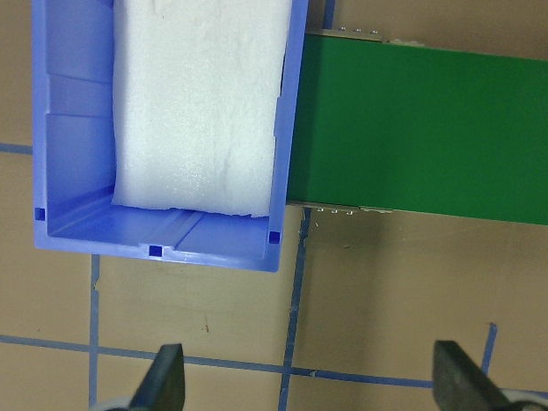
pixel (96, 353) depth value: 51.6cm
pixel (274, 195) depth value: 32.9cm
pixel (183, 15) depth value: 40.3cm
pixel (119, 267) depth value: 48.9cm
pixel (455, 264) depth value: 47.5cm
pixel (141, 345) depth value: 51.1cm
